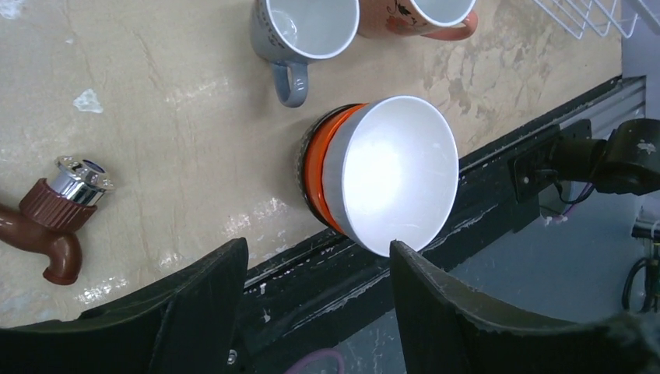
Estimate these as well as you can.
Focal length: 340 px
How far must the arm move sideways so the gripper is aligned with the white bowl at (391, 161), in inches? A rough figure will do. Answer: I'd say 2in to the right.
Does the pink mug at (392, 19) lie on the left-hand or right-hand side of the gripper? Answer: I'd say right.
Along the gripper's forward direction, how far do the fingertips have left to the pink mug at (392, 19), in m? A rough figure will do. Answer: Estimated 0.20m.
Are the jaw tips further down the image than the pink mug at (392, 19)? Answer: Yes.
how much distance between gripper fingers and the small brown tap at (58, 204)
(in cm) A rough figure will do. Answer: Estimated at 18cm.
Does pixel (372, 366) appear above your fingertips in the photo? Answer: No.
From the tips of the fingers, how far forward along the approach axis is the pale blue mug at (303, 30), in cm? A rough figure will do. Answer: 21cm in the pointing direction.
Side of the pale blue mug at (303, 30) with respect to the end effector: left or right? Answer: Left, no doubt.
